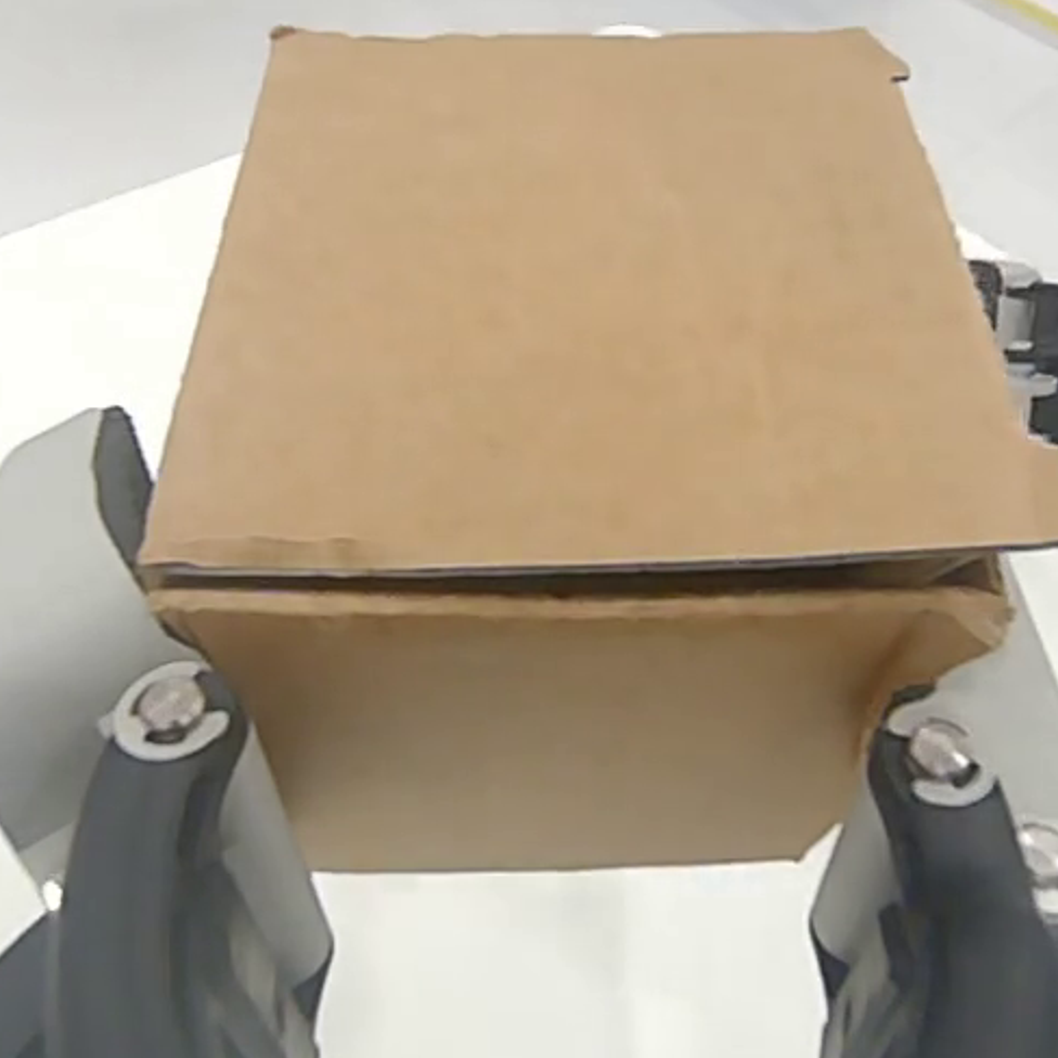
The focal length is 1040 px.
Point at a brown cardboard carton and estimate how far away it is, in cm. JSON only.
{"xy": [584, 352], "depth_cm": 10.3}
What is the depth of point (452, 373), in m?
0.101
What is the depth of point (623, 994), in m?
0.297
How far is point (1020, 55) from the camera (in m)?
2.429
